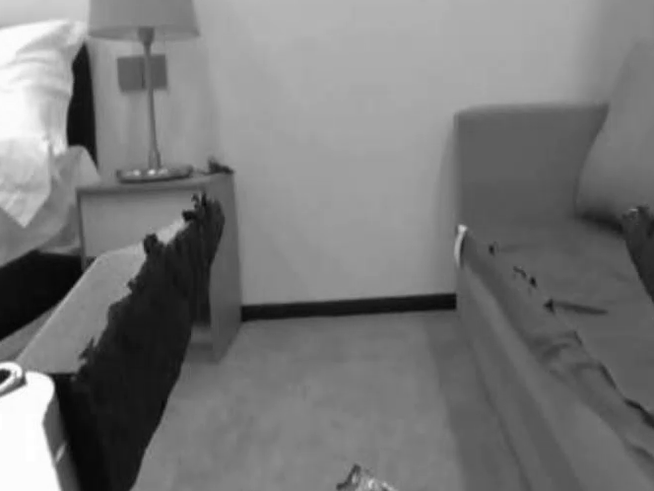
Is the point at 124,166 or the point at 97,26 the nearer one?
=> point at 97,26
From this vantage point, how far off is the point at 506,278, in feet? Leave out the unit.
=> 3.2
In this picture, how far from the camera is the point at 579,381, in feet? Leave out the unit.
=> 2.0
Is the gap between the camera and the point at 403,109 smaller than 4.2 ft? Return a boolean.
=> False
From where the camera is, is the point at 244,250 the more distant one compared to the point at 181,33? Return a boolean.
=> True
